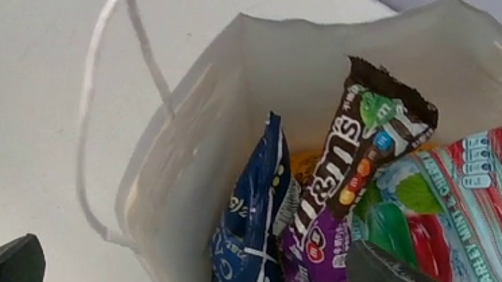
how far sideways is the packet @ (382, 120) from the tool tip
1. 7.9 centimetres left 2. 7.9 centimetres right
2
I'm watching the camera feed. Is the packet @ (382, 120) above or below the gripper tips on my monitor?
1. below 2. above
2
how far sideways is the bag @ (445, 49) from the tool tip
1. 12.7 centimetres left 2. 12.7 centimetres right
2
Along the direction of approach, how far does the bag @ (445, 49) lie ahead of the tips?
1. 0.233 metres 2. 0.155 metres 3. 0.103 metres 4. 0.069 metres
2
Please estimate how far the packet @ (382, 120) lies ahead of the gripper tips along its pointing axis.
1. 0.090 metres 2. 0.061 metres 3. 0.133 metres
1
